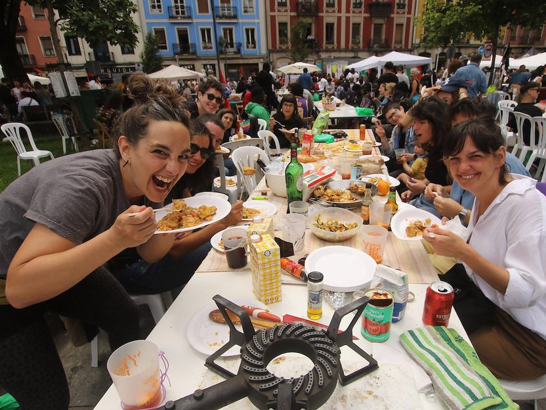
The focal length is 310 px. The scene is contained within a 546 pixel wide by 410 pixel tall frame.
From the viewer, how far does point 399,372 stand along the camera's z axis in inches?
38.4

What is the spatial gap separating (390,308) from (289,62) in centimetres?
3528

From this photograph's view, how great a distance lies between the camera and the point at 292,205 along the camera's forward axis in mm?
2271

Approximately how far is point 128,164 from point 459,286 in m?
1.89

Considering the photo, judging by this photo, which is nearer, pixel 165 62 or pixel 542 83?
pixel 542 83

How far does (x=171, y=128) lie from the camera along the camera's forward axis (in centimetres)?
146

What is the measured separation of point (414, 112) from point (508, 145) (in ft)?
16.2

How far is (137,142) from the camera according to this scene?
1.46 m

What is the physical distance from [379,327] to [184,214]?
53.6 inches

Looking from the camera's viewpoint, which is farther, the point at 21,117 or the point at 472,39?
the point at 472,39

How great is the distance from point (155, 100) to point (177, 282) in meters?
1.36

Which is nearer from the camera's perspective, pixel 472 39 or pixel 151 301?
pixel 151 301

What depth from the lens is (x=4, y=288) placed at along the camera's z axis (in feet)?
4.63

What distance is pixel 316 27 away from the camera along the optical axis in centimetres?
3388

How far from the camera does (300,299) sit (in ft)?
4.86

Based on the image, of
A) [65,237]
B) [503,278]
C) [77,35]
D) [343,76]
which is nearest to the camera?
[65,237]

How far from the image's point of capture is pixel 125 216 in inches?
44.3

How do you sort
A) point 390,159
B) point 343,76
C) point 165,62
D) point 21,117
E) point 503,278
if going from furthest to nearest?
point 165,62, point 343,76, point 21,117, point 390,159, point 503,278

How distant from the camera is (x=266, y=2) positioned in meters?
32.9

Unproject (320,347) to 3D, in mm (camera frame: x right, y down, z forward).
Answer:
(129, 386, 838)

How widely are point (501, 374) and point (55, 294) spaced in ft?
6.47

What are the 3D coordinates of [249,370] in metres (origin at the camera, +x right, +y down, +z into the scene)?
(-0.06, 0.42, 0.78)

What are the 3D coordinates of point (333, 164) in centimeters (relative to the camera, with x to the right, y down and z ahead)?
(74, -49, 379)
